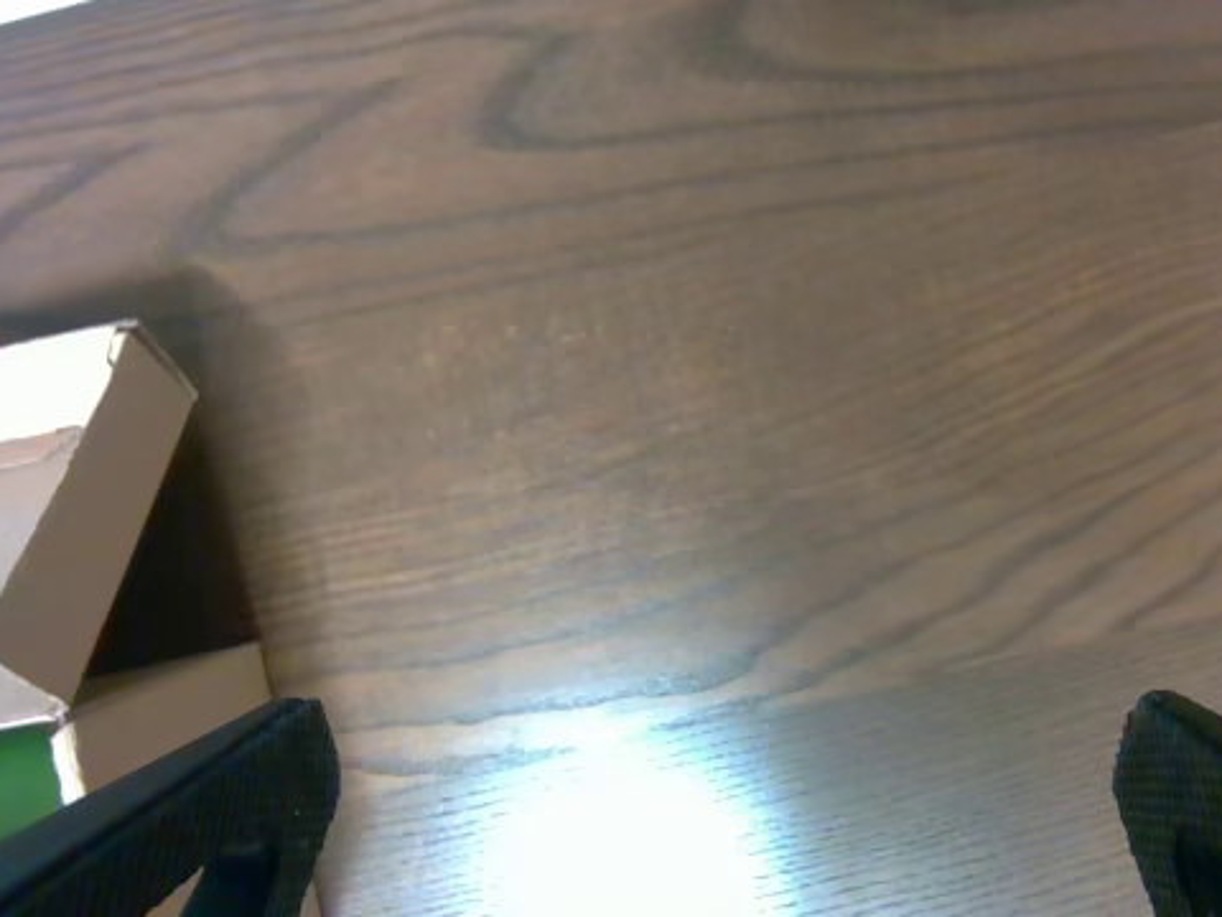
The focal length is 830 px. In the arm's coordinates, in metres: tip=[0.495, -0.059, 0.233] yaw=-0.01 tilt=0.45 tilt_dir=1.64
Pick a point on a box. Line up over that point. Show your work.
Box: at (47, 416)
Where the gripper would land: (747, 551)
Gap right in the image: about -0.272 m
Gap up in the image: about 0.053 m
Image right, in the arm's axes = (cos(yaw), sin(yaw)) = (cos(-0.01), sin(-0.01)) = (1.000, -0.010)
Image up, in the arm's axes = (-sin(yaw), cos(yaw)) = (0.010, 1.000)
Move = gap right * image right + gap up * image up = -0.272 * (1.000, -0.010) + 0.053 * (0.010, 1.000) = (-0.271, 0.056) m
Target = tip + move = (0.495, -0.059) + (-0.271, 0.056) = (0.224, -0.003) m
Distance to move = sqrt((-0.271)^2 + 0.056^2) = 0.277 m
Lined up to begin with (within 0.02 m)? 0.277 >= 0.02, so no
